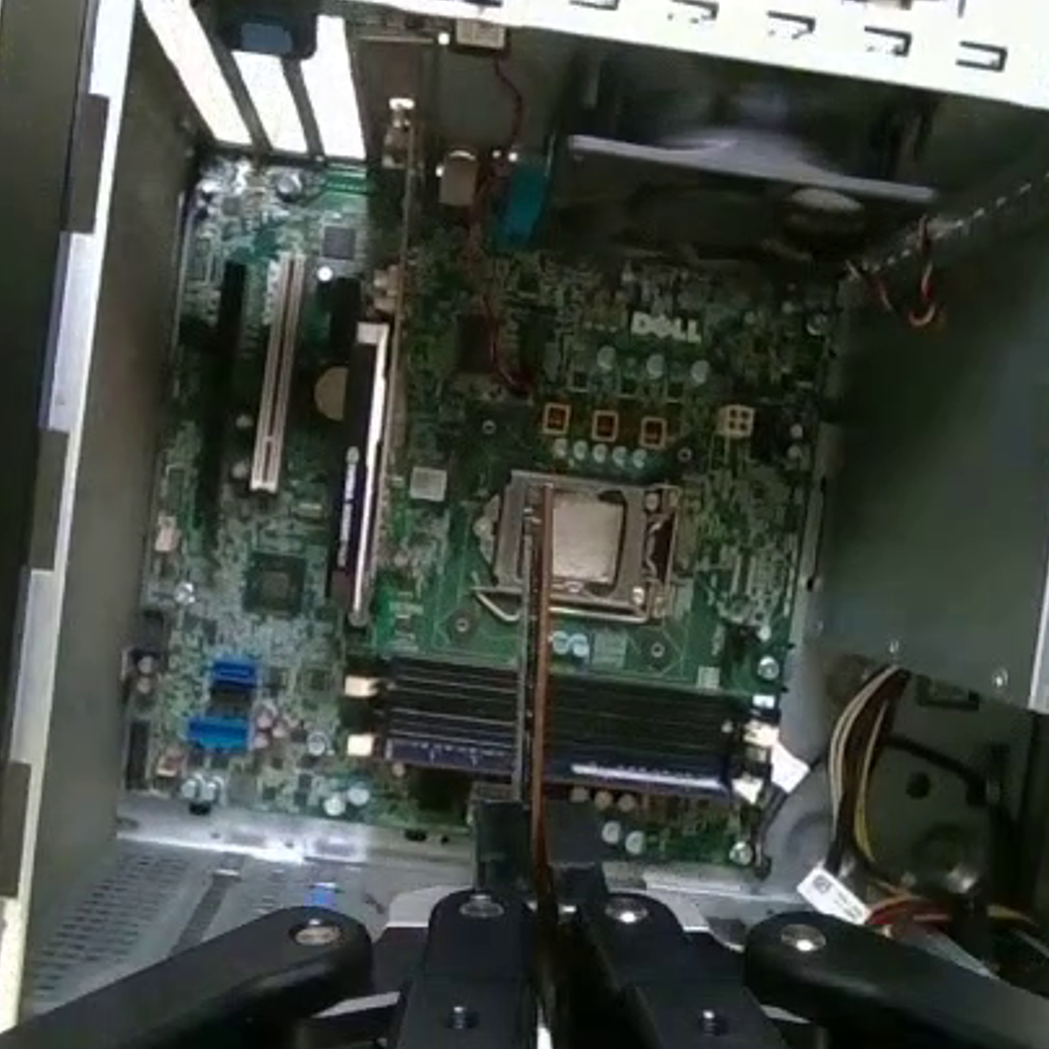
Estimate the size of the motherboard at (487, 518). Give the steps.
Physical size ≈ 24.5 cm
Opposite edges: (158, 474), (799, 561)
Size in the image = √((799 − 158)² + (561 − 474)²) = 647 px
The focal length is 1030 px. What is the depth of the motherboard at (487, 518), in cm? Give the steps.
Depth = focal length × physical size ÷ size in the image = 1030 × 24.5 ÷ 647 = 39.0 cm
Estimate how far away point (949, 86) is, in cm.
22.9
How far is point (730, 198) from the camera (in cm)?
27.4
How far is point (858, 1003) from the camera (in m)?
0.10
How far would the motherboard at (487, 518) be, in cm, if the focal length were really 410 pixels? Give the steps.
Depth = focal length × physical size ÷ size in the image = 410 × 24.5 ÷ 647 = 15.5 cm
